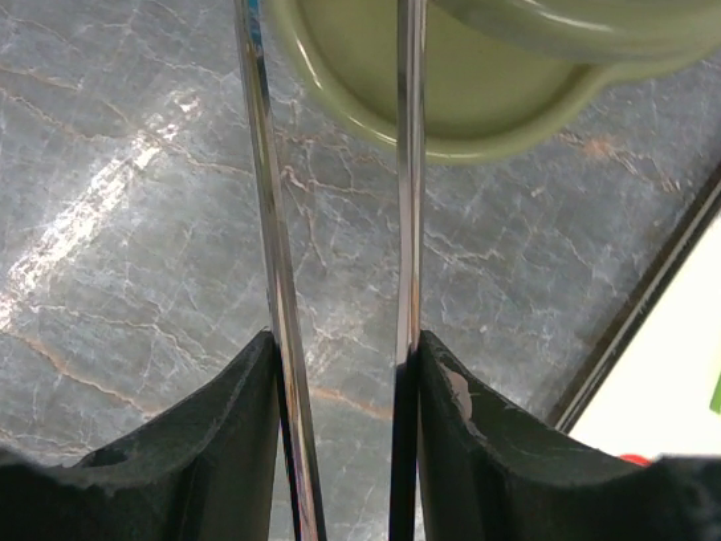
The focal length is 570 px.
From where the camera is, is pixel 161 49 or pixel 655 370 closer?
pixel 161 49

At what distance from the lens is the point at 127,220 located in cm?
24.1

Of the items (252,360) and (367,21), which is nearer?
(252,360)

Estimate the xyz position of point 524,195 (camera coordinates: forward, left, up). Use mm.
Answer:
(277, -79, 36)

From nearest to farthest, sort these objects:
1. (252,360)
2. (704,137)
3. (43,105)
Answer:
(252,360), (43,105), (704,137)

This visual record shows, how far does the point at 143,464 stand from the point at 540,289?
251 millimetres

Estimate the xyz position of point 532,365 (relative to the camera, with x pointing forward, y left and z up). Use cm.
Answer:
(29.9, -8.9, -4.9)

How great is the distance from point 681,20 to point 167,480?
12.8cm

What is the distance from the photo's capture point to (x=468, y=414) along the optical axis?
0.298 feet

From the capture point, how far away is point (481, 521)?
68mm

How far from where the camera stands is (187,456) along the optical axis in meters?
0.072

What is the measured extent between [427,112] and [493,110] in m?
0.031

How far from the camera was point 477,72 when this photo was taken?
0.249m

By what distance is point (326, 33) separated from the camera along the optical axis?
0.234 m

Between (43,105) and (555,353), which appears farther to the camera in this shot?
(555,353)

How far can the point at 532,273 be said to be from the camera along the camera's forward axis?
0.287 m

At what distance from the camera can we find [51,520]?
0.129 ft

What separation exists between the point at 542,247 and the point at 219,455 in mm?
240

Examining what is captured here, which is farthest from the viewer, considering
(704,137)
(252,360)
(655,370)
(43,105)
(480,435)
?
(655,370)

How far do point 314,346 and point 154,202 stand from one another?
0.319 ft

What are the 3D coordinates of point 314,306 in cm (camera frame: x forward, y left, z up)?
(26.7, 2.1, -1.7)

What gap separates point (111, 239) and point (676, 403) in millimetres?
307

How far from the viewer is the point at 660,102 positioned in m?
0.282
